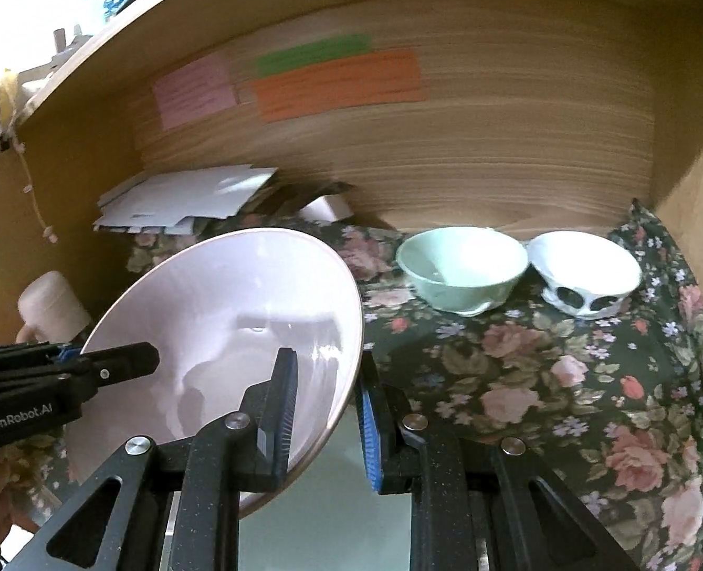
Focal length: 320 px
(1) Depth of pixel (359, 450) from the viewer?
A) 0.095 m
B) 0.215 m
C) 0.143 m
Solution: B
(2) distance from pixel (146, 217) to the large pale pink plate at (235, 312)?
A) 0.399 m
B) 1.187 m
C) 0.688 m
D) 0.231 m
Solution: D
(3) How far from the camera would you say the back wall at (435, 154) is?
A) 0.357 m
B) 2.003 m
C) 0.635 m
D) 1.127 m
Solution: A
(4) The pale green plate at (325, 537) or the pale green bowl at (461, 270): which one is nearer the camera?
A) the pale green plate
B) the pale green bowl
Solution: A
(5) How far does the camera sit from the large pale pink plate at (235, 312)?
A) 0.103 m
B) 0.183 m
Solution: B
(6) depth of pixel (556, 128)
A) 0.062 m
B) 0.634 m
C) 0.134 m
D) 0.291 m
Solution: D
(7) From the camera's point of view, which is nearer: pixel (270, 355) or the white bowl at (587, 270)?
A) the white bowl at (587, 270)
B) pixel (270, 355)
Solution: B
